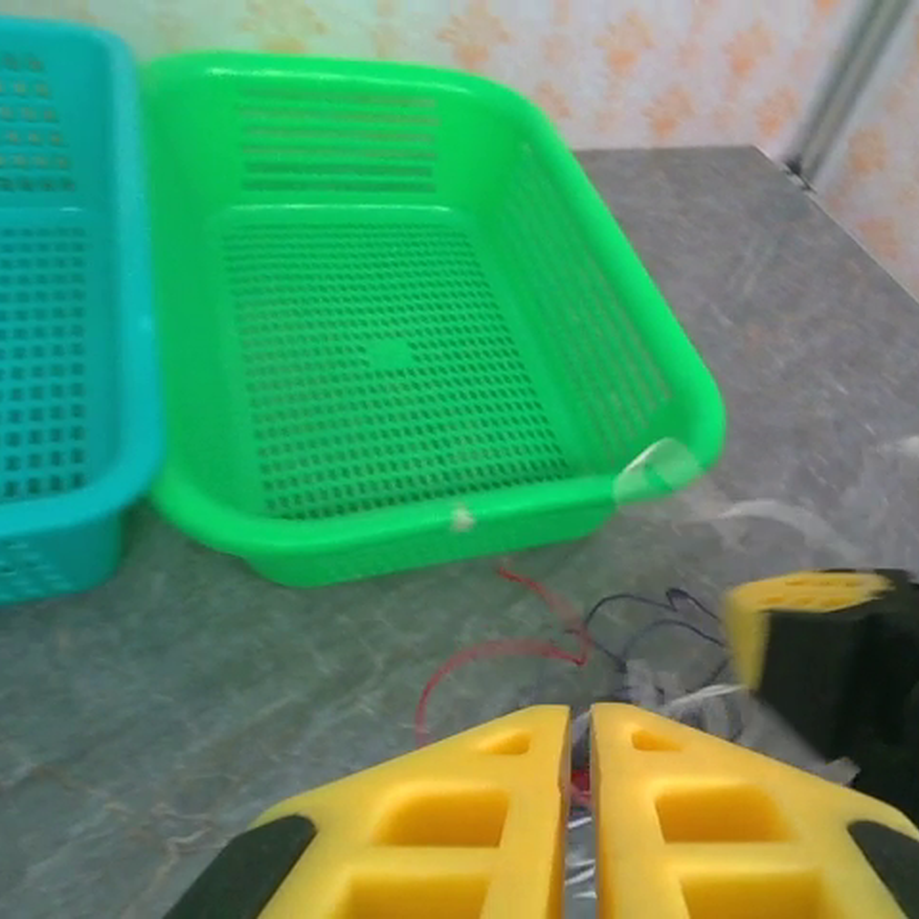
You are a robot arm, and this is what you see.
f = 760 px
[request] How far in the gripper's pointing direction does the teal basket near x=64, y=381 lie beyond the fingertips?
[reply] 299 millimetres.
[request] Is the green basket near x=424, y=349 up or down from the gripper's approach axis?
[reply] Down.
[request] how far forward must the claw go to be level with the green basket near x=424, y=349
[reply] 390 millimetres.
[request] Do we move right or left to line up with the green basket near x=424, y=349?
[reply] Left.
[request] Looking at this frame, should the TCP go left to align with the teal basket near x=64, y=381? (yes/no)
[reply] Yes.
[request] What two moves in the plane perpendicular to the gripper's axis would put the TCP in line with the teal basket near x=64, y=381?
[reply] Left: 273 millimetres and down: 62 millimetres.
